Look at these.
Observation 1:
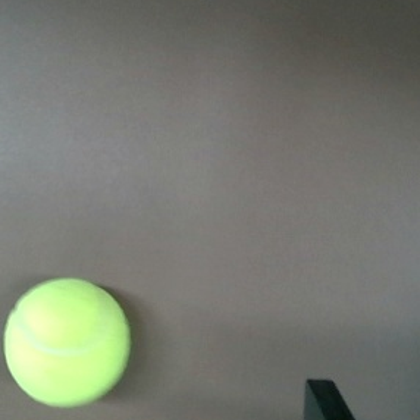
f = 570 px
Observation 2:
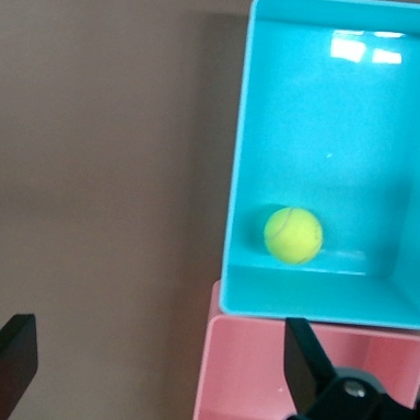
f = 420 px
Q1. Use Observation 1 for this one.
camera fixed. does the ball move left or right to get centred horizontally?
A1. right

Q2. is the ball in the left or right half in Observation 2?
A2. right

